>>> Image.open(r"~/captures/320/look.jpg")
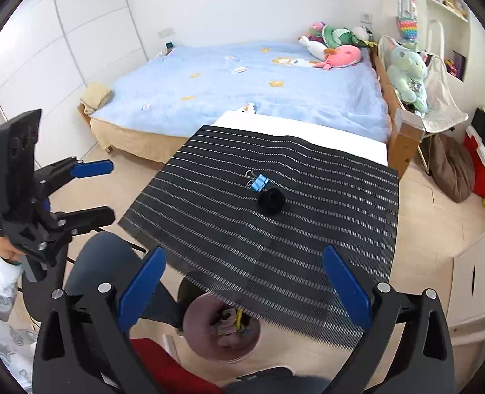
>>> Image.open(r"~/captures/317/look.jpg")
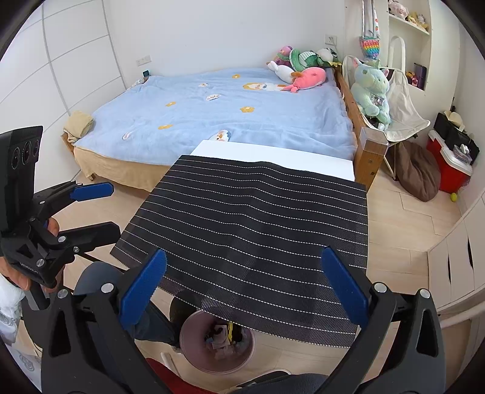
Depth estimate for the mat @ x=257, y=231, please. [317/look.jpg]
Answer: It's roughly 0.287 metres from the lens.
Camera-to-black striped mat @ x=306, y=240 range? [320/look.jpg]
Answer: That's 0.236 metres.
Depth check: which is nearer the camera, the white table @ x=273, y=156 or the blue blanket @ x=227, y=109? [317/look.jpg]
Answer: Looks like the white table.
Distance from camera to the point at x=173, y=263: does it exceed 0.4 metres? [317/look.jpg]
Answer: nope
